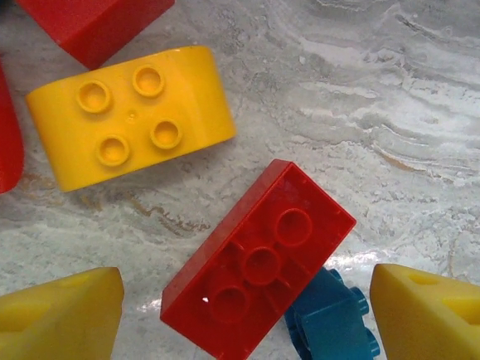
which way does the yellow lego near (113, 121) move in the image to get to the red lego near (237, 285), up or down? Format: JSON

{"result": "down"}

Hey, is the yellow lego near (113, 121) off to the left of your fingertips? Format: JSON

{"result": true}

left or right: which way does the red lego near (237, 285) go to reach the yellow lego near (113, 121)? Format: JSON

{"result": "left"}

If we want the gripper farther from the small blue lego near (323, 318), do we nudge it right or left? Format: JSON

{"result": "left"}

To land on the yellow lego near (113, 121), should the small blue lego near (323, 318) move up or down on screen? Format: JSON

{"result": "up"}

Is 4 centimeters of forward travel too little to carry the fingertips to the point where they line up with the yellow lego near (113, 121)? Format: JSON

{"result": false}

